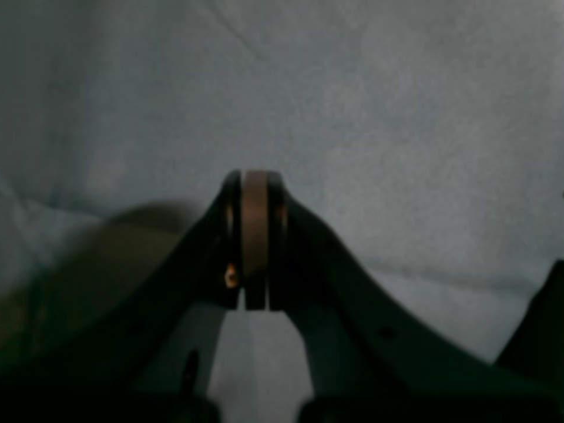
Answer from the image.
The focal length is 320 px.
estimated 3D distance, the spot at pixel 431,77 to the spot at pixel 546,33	6.7 cm
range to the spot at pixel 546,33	17.1 cm
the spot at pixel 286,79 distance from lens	15.2 cm
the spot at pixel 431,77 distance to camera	16.4 cm
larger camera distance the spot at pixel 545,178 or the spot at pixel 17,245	the spot at pixel 545,178
